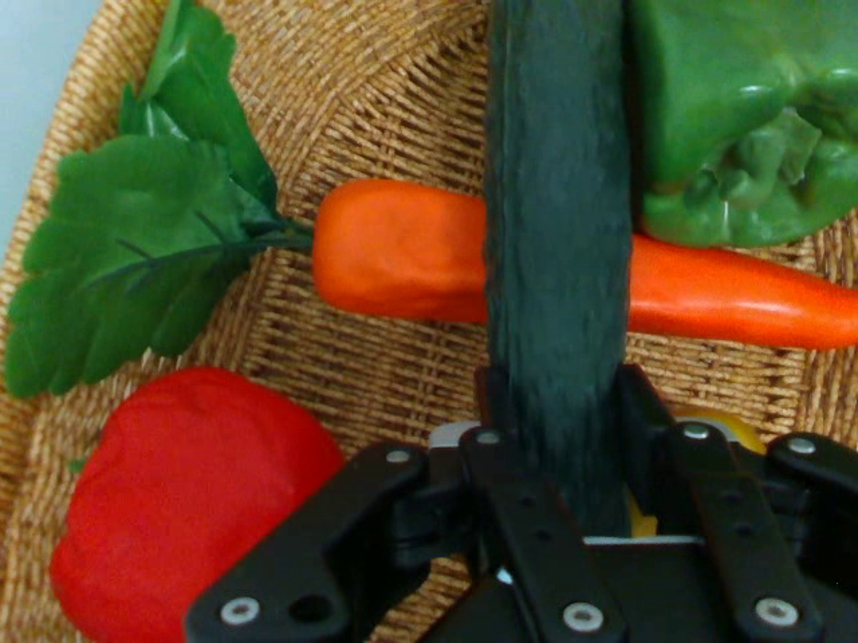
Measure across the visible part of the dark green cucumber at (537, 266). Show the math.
True size ≈ 3.3 cm
Opposite edges: (488, 266), (628, 266)
Size in pixels = 628 - 488 = 140 px
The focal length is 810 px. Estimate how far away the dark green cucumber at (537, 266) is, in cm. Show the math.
Distance from the camera = focal length * true size / size in pixels = 810 * 3.3 / 140 = 19.1 cm
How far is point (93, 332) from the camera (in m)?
0.223
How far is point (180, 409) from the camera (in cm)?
21.2
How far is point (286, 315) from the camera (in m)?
0.272
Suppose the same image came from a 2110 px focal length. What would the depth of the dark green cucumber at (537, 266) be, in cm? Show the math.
Distance from the camera = focal length * true size / size in pixels = 2110 * 3.3 / 140 = 49.7 cm
